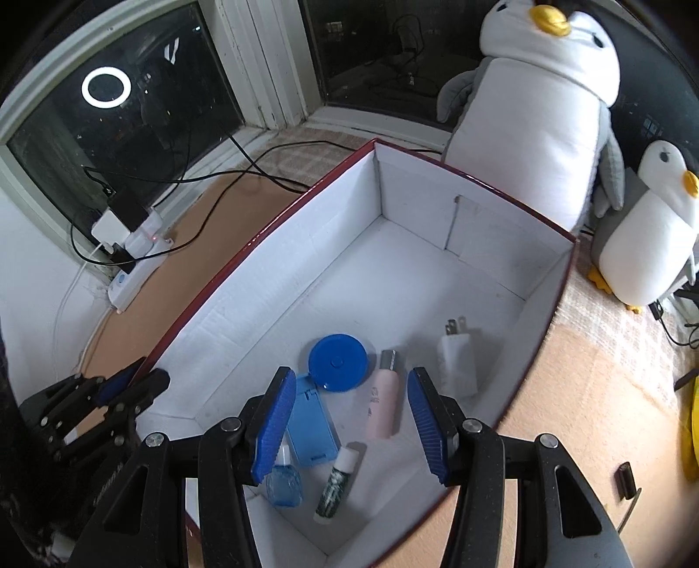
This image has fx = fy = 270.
farther target (the spot at pixel 405,183, the spot at pixel 534,137): The spot at pixel 405,183.
extra depth of the spot at pixel 362,126 over the spot at pixel 460,233: 14.6 centimetres.
depth of the spot at pixel 269,345: 24.3 centimetres.
camera distance the spot at pixel 229,363 minus the spot at pixel 475,444: 16.1 centimetres.
the spot at pixel 229,363 to the spot at pixel 405,183 dist: 23.1 centimetres.
